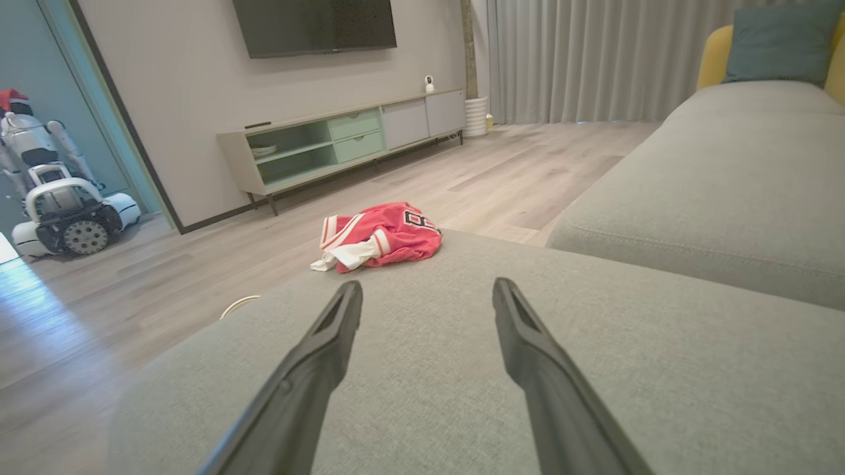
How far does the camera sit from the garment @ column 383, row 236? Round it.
approx. 0.45 m

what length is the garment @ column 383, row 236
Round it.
approx. 0.18 m

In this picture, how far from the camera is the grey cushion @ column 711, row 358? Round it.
approx. 0.23 m

